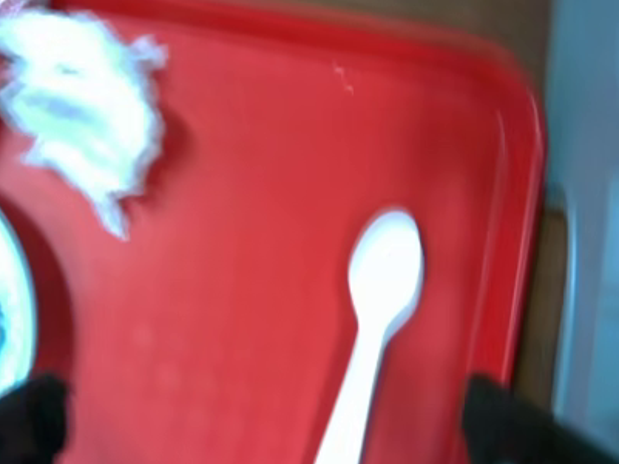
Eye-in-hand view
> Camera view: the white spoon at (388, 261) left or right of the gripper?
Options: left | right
right
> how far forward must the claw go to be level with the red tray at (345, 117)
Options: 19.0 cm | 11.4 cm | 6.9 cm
19.0 cm
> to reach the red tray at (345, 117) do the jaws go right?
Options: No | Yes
Yes
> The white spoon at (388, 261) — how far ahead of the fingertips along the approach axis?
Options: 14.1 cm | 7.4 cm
14.1 cm
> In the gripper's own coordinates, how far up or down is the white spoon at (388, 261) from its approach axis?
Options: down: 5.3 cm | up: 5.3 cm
down: 5.3 cm
